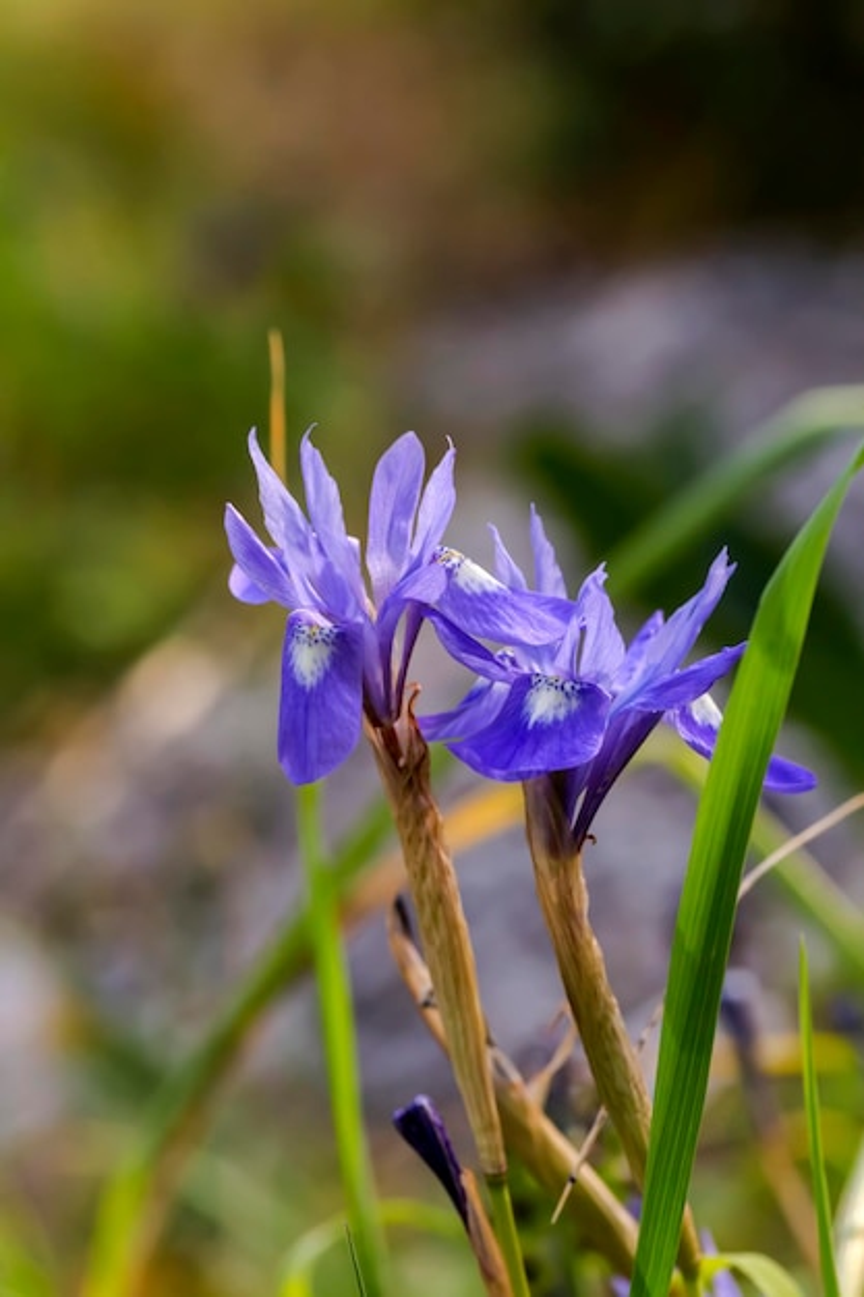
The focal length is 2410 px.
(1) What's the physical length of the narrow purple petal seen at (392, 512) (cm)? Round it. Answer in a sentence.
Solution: I'd put the narrow purple petal seen at (392, 512) at 2cm.
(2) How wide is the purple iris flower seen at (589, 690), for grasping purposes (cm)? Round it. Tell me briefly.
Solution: About 3cm.
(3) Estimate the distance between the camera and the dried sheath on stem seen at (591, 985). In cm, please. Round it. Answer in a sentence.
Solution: It's 24cm away.
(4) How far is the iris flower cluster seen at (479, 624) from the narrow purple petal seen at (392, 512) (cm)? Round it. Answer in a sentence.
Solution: The distance is about 2cm.
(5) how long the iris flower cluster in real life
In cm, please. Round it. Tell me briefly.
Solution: Best guess, 6cm.
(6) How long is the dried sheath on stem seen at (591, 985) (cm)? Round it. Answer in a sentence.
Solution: It's about 5cm long.
